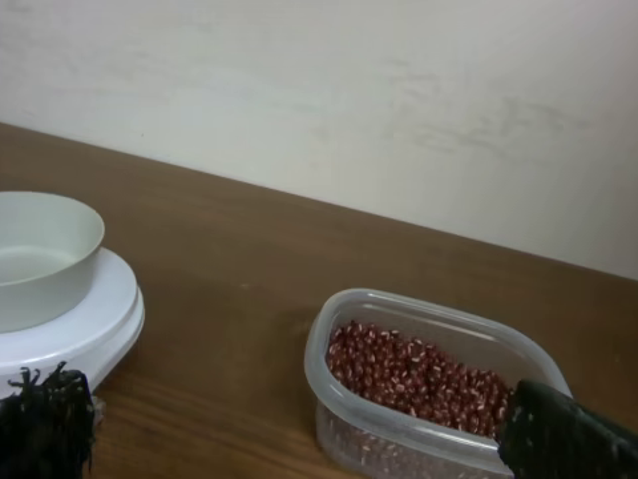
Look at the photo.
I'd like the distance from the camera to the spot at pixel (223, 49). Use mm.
565 millimeters
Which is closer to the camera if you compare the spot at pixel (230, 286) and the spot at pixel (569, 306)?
The spot at pixel (230, 286)
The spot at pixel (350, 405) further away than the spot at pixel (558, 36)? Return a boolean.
False
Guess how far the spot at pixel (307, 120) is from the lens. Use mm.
588 millimeters
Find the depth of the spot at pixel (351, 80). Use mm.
556 millimeters
